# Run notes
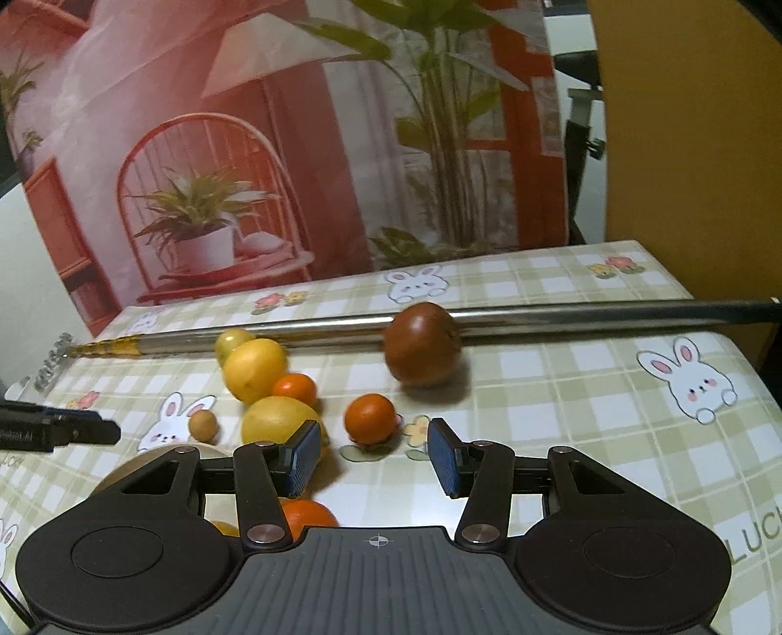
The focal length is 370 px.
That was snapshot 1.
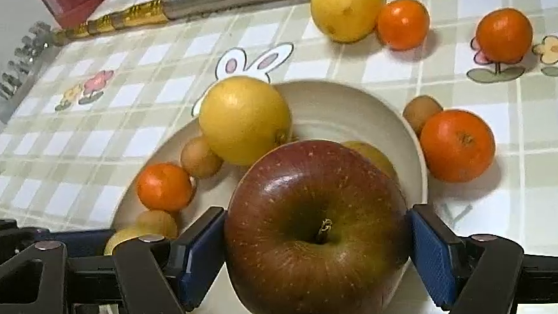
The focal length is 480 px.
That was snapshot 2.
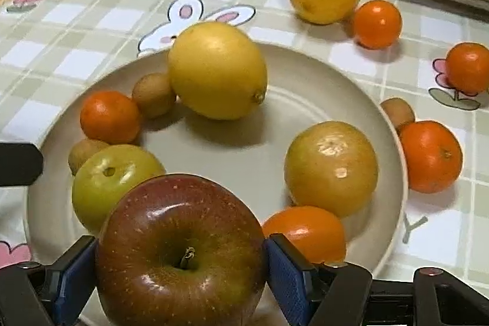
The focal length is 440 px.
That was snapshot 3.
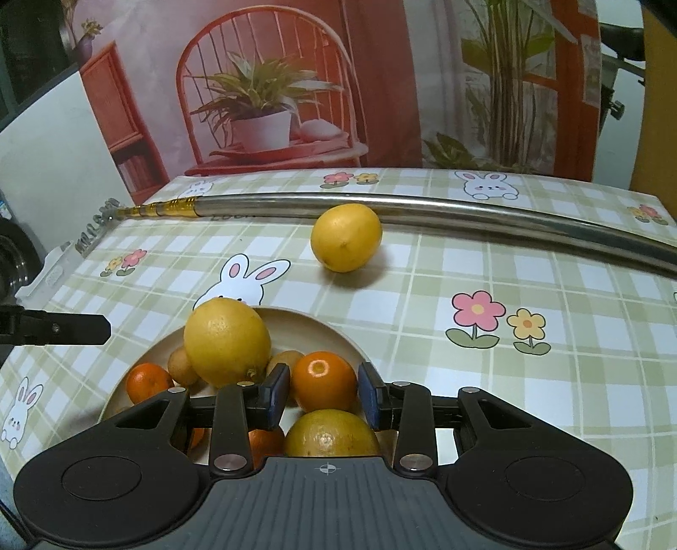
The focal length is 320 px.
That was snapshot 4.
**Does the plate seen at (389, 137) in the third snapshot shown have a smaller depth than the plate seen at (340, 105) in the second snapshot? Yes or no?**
Yes.

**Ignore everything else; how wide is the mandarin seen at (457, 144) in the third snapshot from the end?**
About 3.7 cm.

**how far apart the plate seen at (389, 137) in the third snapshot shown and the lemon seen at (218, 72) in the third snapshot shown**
About 9.7 cm.

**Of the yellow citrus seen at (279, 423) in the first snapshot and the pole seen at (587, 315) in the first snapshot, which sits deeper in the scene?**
The pole.

